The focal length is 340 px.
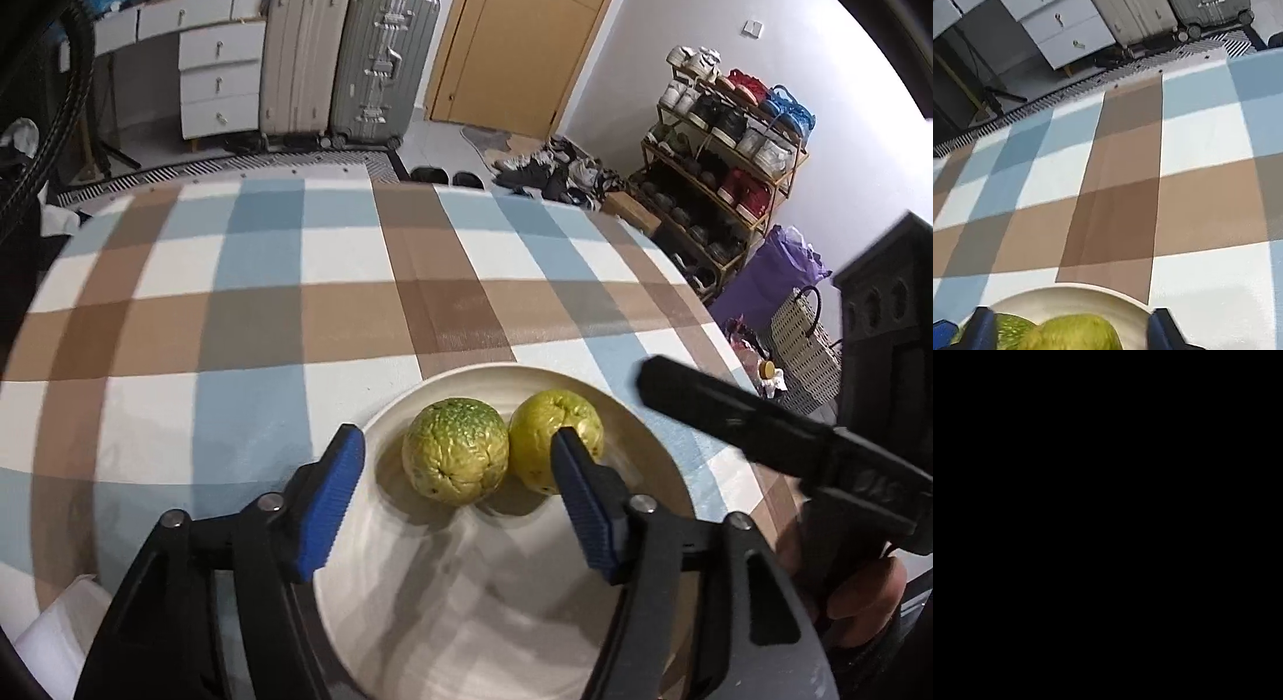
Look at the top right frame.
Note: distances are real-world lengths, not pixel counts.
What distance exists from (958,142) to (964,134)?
7.9 cm

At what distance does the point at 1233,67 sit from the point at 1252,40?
1.106 metres

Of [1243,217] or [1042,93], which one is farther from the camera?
[1042,93]

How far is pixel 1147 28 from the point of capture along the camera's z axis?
4.674 ft

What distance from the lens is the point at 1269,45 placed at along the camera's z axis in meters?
1.090

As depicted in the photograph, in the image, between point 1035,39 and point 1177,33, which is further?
point 1035,39

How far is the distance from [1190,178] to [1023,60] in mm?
2088

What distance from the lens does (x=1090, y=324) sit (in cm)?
12.7

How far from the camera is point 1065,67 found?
1691mm

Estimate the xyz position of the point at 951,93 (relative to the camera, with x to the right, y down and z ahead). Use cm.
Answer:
(-92.5, -52.5, 189.0)

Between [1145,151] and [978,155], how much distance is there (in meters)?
0.242

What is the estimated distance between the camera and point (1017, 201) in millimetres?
290

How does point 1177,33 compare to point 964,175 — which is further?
point 1177,33

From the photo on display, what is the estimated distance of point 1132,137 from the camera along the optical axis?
0.908 feet

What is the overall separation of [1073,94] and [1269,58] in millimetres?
1332

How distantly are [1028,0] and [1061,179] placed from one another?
137.9 cm

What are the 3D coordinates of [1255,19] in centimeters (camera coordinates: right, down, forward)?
(66.5, -71.7, 133.4)

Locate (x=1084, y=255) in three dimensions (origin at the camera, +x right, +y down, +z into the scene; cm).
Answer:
(-1.4, 5.0, 21.0)

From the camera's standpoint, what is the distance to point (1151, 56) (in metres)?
1.457

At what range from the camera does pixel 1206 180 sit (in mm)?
209

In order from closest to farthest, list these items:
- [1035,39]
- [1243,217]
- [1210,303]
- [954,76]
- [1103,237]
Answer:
[1210,303] → [1243,217] → [1103,237] → [1035,39] → [954,76]

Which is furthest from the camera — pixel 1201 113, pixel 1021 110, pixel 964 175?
pixel 1021 110

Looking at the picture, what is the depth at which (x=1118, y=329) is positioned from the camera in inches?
5.72
